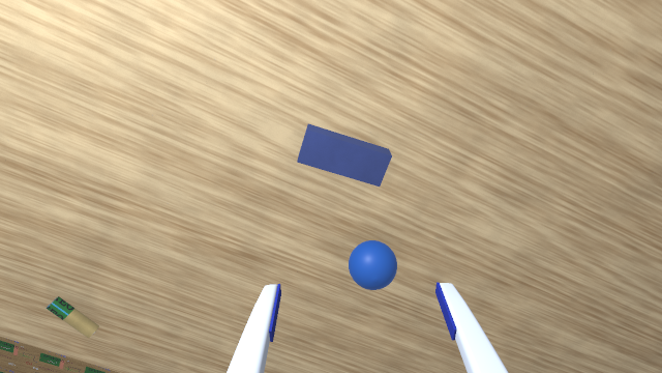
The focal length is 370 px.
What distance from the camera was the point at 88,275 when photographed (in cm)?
47.5

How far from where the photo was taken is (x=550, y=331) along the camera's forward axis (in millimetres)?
514

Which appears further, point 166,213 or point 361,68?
point 166,213

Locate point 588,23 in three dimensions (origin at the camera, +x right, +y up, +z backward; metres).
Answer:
(0.247, 0.157, -0.359)

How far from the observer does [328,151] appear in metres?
0.384

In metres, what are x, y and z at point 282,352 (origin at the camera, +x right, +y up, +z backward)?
(-0.068, -0.236, -0.529)

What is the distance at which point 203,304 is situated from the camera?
494 millimetres

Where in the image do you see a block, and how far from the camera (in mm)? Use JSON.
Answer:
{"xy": [343, 155], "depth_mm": 386}

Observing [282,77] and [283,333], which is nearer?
[282,77]

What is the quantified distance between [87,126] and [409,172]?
1.155 feet

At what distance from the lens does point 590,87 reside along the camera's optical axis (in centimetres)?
38.3

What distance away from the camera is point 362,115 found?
1.292 feet

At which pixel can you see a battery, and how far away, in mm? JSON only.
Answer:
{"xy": [72, 317], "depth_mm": 483}

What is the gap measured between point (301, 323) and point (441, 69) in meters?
0.365

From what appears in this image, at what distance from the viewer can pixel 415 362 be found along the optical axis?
1.762 feet

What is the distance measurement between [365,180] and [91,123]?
29.8cm

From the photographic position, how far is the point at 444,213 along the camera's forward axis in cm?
44.1

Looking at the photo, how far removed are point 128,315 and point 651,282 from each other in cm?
68.8

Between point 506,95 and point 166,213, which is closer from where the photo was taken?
point 506,95

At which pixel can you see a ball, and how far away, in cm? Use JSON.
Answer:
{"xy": [372, 265], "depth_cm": 40.8}
